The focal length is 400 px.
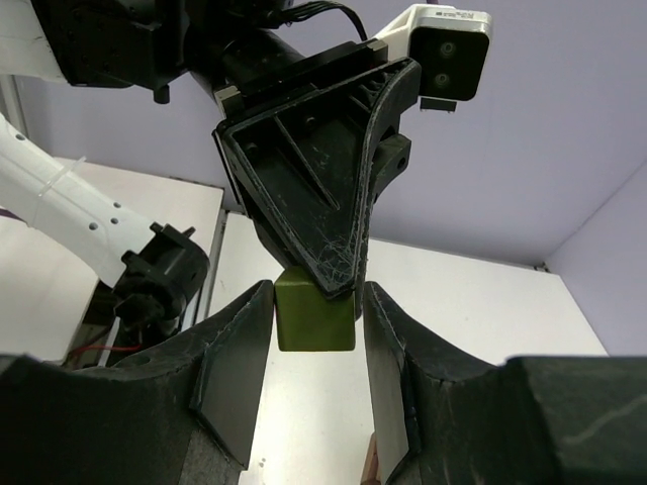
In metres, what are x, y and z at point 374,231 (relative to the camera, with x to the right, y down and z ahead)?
(0.086, -0.016, 0.813)

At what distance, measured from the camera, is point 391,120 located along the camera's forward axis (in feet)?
0.643

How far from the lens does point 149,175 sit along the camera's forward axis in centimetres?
68.2

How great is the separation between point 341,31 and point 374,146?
1.471 feet

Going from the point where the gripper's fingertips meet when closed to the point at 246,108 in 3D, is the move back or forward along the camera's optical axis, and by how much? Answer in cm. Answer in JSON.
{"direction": "forward", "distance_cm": 2.8}

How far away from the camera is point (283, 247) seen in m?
0.180

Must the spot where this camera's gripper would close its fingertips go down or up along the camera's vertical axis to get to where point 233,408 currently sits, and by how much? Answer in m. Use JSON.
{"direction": "down", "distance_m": 0.021}

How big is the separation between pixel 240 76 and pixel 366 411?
16.68 inches

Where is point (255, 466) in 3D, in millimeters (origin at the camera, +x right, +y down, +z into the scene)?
(-81, 239, 415)

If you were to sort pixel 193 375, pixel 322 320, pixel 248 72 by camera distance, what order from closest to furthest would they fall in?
pixel 193 375 → pixel 322 320 → pixel 248 72

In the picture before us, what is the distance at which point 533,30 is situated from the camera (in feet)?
1.829

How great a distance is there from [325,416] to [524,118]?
0.557 meters

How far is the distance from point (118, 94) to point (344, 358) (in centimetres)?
50.9

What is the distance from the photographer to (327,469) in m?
0.432

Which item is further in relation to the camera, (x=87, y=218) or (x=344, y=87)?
(x=87, y=218)

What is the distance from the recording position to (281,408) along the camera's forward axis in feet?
1.530

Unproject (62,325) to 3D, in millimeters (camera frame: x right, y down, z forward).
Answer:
(-318, 102, 461)

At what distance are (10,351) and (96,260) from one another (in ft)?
0.533

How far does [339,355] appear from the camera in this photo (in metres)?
0.543

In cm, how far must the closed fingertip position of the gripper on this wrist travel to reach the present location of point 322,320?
1.3

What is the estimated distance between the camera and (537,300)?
756 mm

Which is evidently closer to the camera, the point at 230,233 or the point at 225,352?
the point at 225,352

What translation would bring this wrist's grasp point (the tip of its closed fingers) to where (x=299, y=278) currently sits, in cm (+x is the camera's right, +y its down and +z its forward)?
(-0.7, -0.4, 0.3)

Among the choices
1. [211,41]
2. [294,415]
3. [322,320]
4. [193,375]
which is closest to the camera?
[193,375]

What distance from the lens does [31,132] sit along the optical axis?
24.50 inches

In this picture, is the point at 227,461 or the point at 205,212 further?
the point at 205,212

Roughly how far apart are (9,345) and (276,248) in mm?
420
